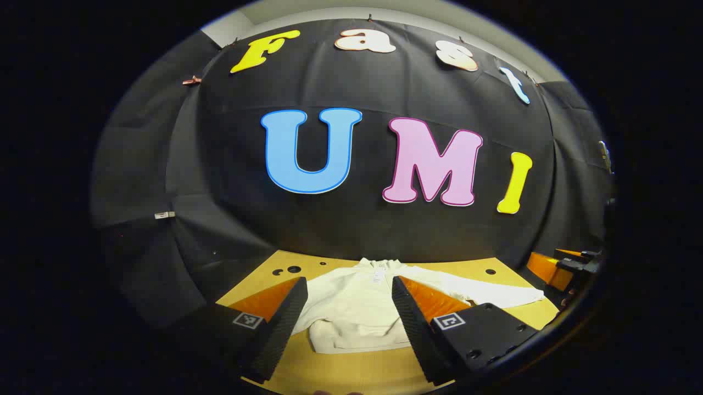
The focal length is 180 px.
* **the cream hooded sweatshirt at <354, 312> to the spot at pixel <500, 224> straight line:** 71.4 centimeters
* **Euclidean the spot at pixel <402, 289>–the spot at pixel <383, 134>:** 49.2 centimeters
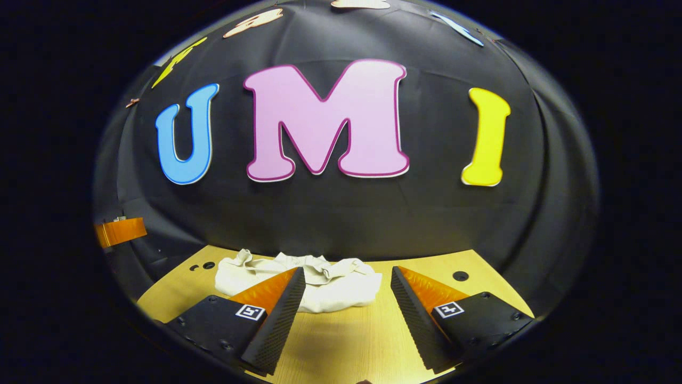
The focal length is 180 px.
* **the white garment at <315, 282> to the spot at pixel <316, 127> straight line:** 45.3 centimeters
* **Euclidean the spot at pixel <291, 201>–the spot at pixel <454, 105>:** 50.8 centimeters
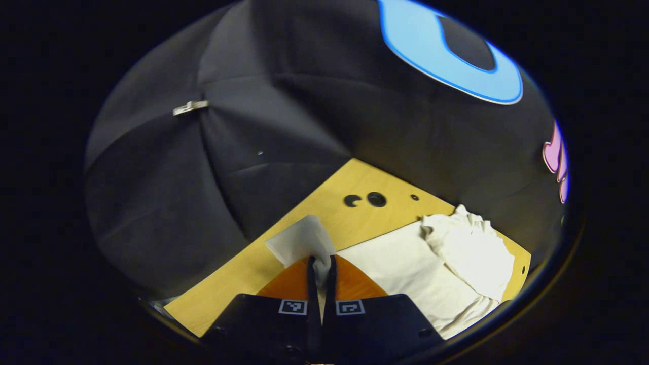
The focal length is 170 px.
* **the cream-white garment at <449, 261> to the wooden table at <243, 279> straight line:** 44.4 centimeters
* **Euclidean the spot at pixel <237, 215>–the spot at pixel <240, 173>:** 19.5 centimeters
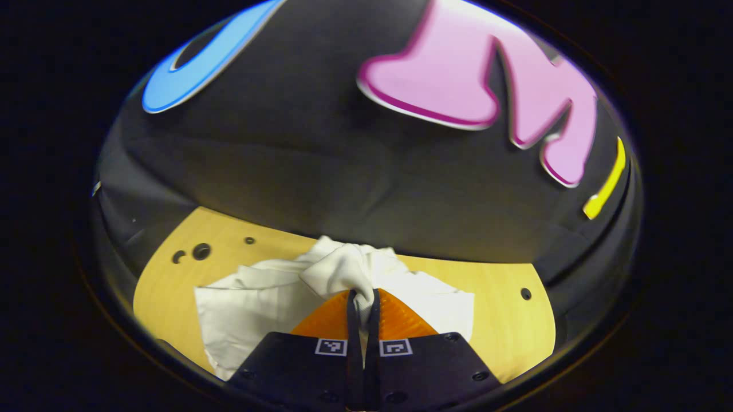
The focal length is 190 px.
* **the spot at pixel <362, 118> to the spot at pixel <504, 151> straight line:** 14.7 centimeters
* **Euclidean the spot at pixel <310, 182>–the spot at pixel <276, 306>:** 23.3 centimeters
